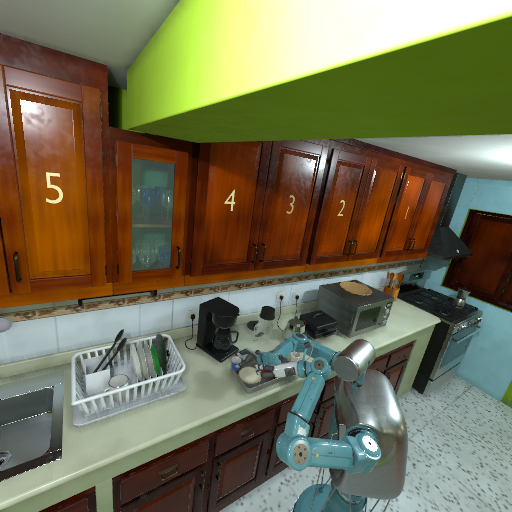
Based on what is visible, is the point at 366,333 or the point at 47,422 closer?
the point at 47,422

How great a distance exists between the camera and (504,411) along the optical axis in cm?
282.0

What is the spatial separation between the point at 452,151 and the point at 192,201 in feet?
5.093

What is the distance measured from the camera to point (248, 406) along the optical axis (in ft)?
4.769

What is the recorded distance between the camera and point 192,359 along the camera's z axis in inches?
63.54

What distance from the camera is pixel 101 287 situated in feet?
3.690

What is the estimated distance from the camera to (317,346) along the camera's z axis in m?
1.521

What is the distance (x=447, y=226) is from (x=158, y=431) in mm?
3328

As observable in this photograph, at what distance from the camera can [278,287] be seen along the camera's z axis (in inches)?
85.68

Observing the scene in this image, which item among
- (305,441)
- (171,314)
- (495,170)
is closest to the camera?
(305,441)

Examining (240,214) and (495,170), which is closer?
(240,214)

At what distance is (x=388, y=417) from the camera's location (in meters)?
1.044

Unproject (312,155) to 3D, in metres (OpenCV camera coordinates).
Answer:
(0.318, -0.566, 1.503)

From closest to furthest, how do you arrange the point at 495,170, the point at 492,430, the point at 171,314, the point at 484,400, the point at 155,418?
1. the point at 155,418
2. the point at 171,314
3. the point at 495,170
4. the point at 492,430
5. the point at 484,400

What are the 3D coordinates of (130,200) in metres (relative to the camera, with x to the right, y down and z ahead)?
(-0.501, -0.222, 1.065)

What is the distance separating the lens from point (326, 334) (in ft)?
6.563

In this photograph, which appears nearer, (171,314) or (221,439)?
(221,439)

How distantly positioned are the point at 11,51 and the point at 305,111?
0.979 m

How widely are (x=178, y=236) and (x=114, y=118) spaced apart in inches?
24.63

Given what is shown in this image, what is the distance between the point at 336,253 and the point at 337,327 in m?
0.641

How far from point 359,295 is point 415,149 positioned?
1109 millimetres

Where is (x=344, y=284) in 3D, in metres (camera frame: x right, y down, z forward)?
(0.772, 0.249, 2.328)

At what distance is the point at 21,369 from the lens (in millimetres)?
1335
